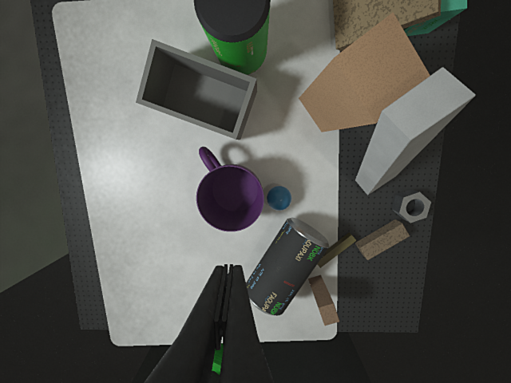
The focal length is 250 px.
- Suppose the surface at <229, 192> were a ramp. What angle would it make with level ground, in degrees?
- 0 degrees
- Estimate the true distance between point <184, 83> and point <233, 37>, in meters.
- 0.139 m
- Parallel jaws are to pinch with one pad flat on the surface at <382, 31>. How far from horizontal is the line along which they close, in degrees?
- 90 degrees
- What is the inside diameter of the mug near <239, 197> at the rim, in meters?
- 0.079 m
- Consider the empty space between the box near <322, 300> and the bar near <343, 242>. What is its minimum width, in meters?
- 0.017 m
